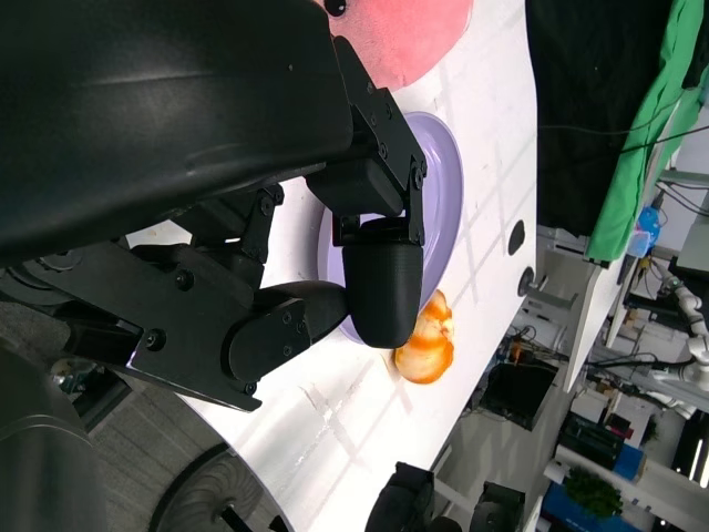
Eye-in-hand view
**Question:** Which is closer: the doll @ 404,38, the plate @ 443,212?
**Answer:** the doll

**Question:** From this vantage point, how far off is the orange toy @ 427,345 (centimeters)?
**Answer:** approximately 46.2 centimeters

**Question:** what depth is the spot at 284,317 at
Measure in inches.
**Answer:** approximately 4.3 inches

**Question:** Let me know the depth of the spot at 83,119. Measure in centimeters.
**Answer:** approximately 5.4 centimeters

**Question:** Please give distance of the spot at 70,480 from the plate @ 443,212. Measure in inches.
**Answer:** approximately 16.5 inches

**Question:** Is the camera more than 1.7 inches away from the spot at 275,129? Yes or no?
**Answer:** yes

